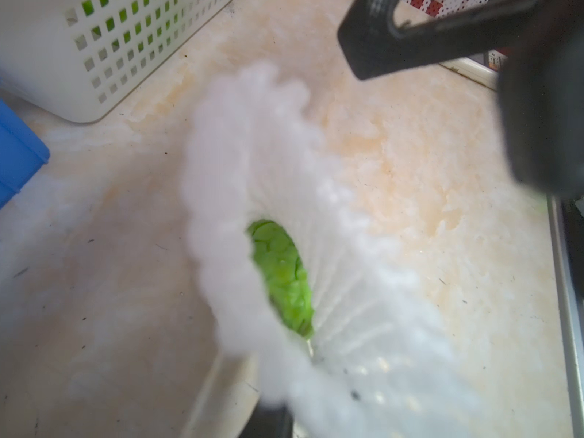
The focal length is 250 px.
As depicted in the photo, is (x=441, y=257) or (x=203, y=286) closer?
(x=203, y=286)

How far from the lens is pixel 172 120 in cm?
20.5

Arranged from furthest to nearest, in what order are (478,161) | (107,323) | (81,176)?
1. (478,161)
2. (81,176)
3. (107,323)

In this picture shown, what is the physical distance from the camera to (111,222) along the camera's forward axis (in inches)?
6.57

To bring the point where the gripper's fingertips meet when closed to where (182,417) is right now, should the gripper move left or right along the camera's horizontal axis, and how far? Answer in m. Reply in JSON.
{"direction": "left", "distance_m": 0.064}

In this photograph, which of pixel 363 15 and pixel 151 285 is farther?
pixel 151 285

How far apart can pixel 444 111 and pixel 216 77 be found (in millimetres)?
250

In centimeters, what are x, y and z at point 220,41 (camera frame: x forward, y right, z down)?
(25.2, -7.1, -16.8)

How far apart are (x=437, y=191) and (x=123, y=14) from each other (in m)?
0.268

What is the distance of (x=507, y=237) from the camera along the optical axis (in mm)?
218

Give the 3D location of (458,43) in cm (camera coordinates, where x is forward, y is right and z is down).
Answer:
(6.6, 4.7, -4.7)

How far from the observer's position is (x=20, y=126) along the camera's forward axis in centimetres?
15.2

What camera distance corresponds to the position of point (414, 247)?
197 mm

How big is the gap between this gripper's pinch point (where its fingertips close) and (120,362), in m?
0.110

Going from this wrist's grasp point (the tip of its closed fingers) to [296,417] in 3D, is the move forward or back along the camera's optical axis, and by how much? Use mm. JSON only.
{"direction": "back", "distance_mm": 34}

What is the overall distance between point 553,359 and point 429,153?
0.618 ft

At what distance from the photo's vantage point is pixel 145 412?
0.436 feet

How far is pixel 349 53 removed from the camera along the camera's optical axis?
0.232 ft

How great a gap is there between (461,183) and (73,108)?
319mm

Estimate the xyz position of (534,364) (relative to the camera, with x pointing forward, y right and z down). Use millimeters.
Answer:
(175, 184, 104)

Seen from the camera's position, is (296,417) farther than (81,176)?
No

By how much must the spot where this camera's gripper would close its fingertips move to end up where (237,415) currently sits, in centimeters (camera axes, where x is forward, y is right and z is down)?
(4.2, -3.6, 5.1)

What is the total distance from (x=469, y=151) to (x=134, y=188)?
315 millimetres

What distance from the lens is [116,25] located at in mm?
158

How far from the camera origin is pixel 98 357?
0.456 feet

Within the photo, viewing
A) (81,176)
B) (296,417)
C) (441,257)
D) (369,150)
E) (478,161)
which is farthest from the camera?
(478,161)

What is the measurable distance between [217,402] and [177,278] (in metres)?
0.070
